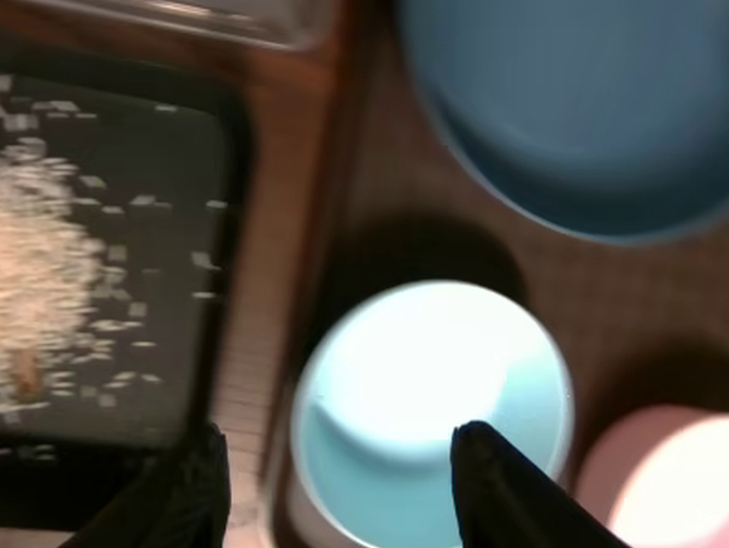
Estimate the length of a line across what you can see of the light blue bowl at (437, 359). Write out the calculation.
Real span ~ 12.3 cm
Edges: (316, 507), (537, 324)
Apparent span = sqrt((537 - 316)**2 + (507 - 324)**2) = 287 px
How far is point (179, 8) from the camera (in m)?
0.258
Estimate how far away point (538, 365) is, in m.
0.269
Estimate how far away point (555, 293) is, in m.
0.306
